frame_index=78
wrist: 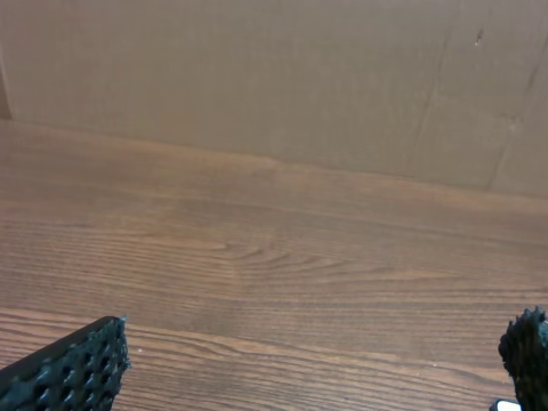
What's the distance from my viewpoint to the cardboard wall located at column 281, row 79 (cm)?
Approximately 57.2 cm
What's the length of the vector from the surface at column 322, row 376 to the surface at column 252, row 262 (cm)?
Approximately 14.2 cm
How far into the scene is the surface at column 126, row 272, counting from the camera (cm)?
Approximately 35.8 cm
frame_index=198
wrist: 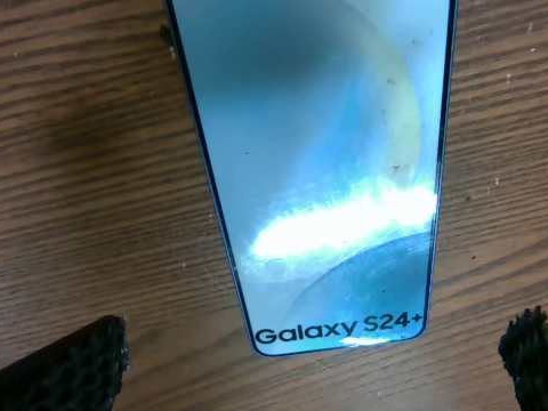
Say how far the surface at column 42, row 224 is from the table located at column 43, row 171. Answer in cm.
Approximately 2.1 cm
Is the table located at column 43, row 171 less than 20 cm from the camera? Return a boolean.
True
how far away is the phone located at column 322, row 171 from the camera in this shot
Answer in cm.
Approximately 11.7 cm
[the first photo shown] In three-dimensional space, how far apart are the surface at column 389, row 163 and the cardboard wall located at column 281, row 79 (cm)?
Approximately 22.5 cm
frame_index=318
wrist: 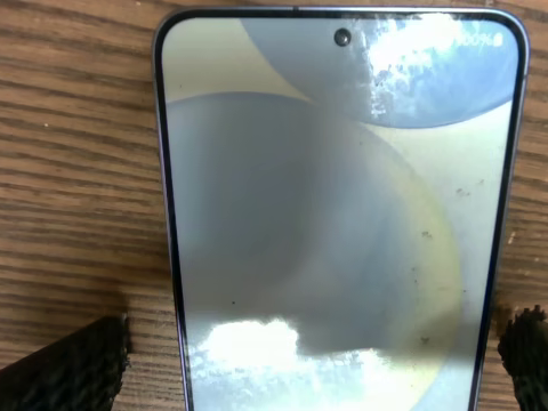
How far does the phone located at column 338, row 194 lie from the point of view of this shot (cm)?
Approximately 8.7 cm
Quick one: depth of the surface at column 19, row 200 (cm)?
Approximately 9.2 cm
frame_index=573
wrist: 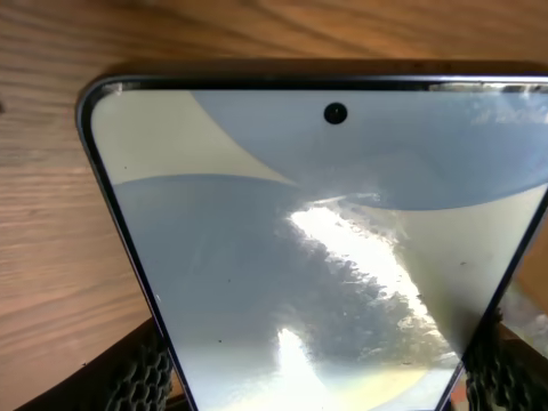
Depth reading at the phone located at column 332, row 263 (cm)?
Approximately 7.3 cm
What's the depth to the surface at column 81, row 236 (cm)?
Approximately 18.9 cm
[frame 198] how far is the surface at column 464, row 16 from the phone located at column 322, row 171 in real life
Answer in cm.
Approximately 6.1 cm
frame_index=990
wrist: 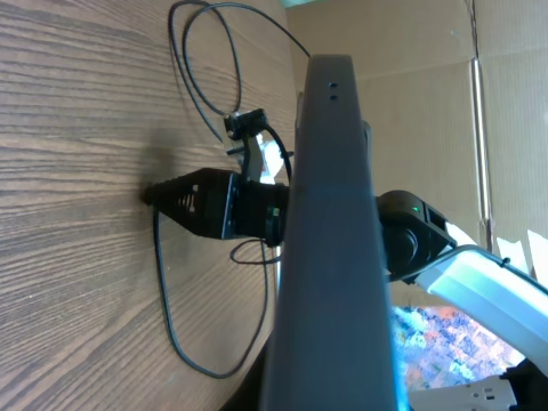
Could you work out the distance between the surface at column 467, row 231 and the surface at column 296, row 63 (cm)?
Approximately 60.4 cm
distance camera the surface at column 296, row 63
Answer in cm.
Approximately 96.0 cm
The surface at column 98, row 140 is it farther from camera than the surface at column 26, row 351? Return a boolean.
True
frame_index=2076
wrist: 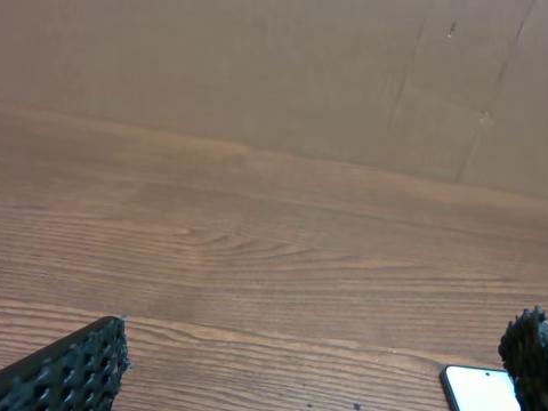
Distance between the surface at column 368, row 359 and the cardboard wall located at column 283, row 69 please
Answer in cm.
Approximately 42.9 cm
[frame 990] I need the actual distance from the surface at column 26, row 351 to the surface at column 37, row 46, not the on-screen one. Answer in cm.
Approximately 23.0 cm
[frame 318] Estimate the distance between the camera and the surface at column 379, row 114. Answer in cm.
Approximately 8.1 cm
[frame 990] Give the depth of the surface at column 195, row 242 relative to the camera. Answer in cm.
Approximately 48.1 cm
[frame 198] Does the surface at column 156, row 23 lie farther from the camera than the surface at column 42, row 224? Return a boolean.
False
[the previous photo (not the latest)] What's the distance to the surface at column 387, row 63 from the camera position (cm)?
Approximately 88.4 cm
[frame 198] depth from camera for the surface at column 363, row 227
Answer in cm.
Approximately 12.8 cm
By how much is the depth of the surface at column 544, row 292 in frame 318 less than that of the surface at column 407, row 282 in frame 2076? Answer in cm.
28.3 cm
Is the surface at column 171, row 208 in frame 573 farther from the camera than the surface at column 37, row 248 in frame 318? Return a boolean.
False
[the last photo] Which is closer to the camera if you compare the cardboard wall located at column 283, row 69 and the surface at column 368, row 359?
The surface at column 368, row 359
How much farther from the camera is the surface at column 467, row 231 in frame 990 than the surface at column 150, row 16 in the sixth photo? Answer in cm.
32.5 cm
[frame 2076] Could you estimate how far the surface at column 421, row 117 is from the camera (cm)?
Approximately 57.8 cm
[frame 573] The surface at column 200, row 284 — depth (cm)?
Approximately 7.9 cm
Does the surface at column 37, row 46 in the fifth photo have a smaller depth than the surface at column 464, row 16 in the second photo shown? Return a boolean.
False
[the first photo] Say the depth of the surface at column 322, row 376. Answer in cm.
Approximately 27.7 cm
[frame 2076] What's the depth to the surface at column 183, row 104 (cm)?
Approximately 59.6 cm
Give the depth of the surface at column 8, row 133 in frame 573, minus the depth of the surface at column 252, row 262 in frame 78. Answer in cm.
-24.4 cm
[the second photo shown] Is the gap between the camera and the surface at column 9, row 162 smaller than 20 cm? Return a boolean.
True
